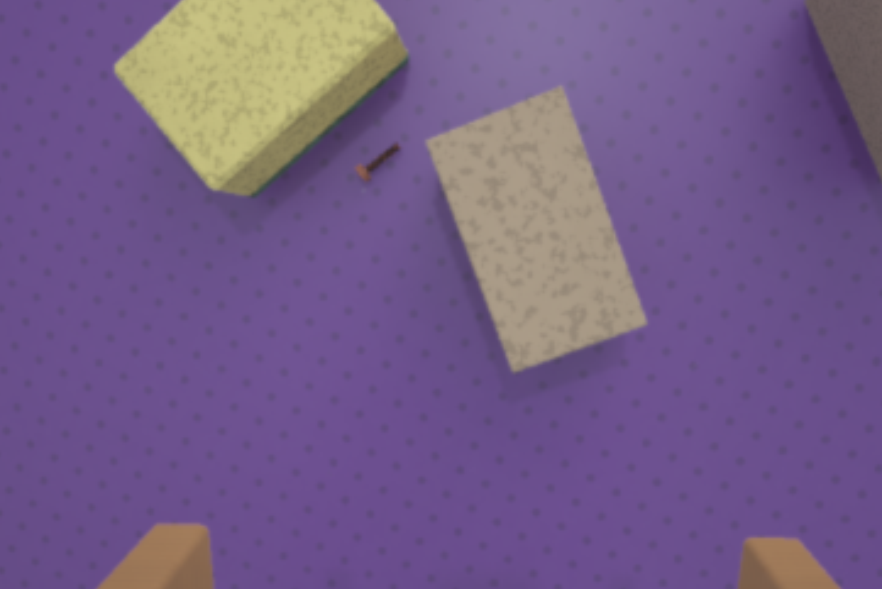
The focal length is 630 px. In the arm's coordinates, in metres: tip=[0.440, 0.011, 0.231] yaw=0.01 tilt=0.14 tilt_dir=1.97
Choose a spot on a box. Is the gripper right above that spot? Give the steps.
Box: at (536, 230)
Where the gripper would land: (495, 393)
Gap right in the picture ≈ 0.014 m
Gap up in the picture ≈ 0.069 m
Picture right, in the arm's axes = (cos(yaw), sin(yaw)) = (cos(0.01), sin(0.01)) = (1.000, 0.010)
Picture up, in the arm's axes = (-sin(yaw), cos(yaw)) = (-0.010, 1.000)
Move = gap right × picture right + gap up × picture up = 0.014 × (1.000, 0.010) + 0.069 × (-0.010, 1.000) = (0.013, 0.069) m
Goal = tip + move = (0.440, 0.011) + (0.013, 0.069) = (0.453, 0.080) m
Distance to move = √(0.013² + 0.069²) = 0.070 m
Lined up (within 0.02 m)? 0.070 ≥ 0.02, so no
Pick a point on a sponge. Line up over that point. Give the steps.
Sponge: at (265, 57)
Where the gripper would land: (495, 393)
Gap right in the picture ≈ -0.085 m
Gap up in the picture ≈ 0.129 m
Picture right, in the arm's axes = (cos(yaw), sin(yaw)) = (cos(0.01), sin(0.01)) = (1.000, 0.010)
Picture up, in the arm's axes = (-sin(yaw), cos(yaw)) = (-0.010, 1.000)
Move = gap right × picture right + gap up × picture up = -0.085 × (1.000, 0.010) + 0.129 × (-0.010, 1.000) = (-0.086, 0.128) m
Goal = tip + move = (0.440, 0.011) + (-0.086, 0.128) = (0.354, 0.139) m
Distance to move = √((-0.086)² + 0.128²) = 0.154 m
Lined up already (within 0.02 m)? 0.154 ≥ 0.02, so no
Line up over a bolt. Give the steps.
Bolt: at (377, 162)
Where the gripper would land: (495, 393)
Gap right in the picture ≈ -0.051 m
Gap up in the picture ≈ 0.097 m
Picture right, in the arm's axes = (cos(yaw), sin(yaw)) = (cos(0.01), sin(0.01)) = (1.000, 0.010)
Picture up, in the arm's axes = (-sin(yaw), cos(yaw)) = (-0.010, 1.000)
Move = gap right × picture right + gap up × picture up = -0.051 × (1.000, 0.010) + 0.097 × (-0.010, 1.000) = (-0.052, 0.096) m
Goal = tip + move = (0.440, 0.011) + (-0.052, 0.096) = (0.388, 0.107) m
Distance to move = √((-0.052)² + 0.096²) = 0.109 m
Lined up already (within 0.02 m)? 0.109 ≥ 0.02, so no
